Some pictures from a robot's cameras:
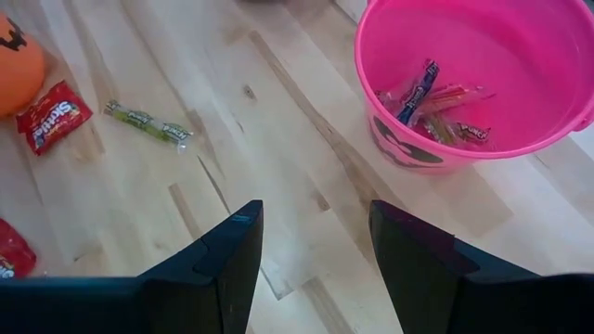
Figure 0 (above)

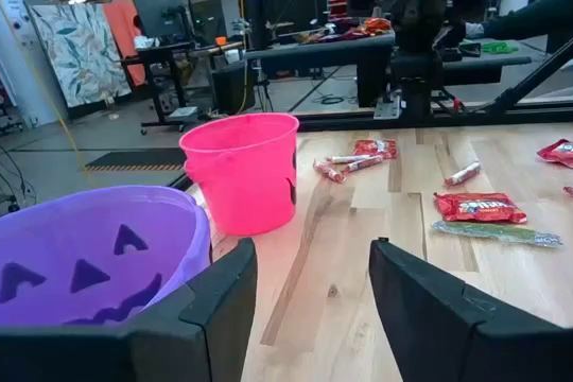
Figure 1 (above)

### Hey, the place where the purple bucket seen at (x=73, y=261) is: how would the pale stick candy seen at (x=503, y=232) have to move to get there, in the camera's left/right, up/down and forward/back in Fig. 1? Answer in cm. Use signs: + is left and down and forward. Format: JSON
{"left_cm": 38.5, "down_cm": 1.0, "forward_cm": -10.1}

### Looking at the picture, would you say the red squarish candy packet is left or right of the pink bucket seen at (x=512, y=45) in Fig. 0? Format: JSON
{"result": "left"}

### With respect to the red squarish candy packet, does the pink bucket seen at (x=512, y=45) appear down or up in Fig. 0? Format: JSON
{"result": "up"}

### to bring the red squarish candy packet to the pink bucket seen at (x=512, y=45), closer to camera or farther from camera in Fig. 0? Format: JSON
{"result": "closer"}

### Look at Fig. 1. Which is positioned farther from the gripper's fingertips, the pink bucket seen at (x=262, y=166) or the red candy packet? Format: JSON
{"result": "red candy packet"}

